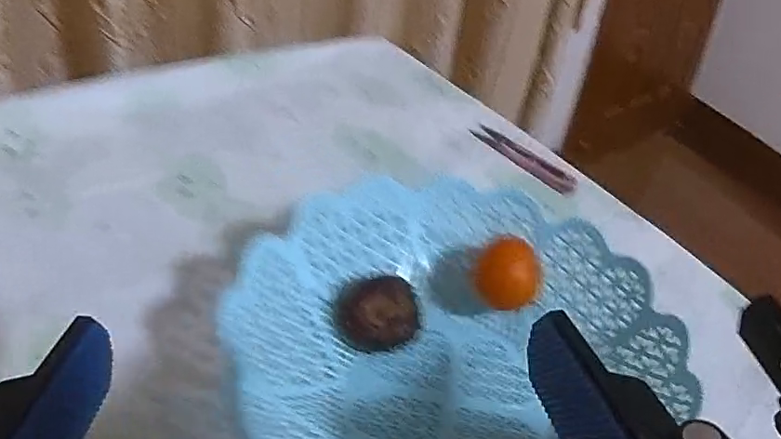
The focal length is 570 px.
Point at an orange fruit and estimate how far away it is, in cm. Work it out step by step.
Location: (509, 272)
Opposite edges: (507, 236), (507, 310)
Apparent size = 310 - 236 = 74 px
True size ≈ 3.8 cm
Distance from the camera = focal length · true size / apparent size = 570 · 3.8 / 74 = 29.3 cm
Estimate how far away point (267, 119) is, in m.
0.456
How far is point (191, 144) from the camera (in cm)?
41.8
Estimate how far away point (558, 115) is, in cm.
153.6
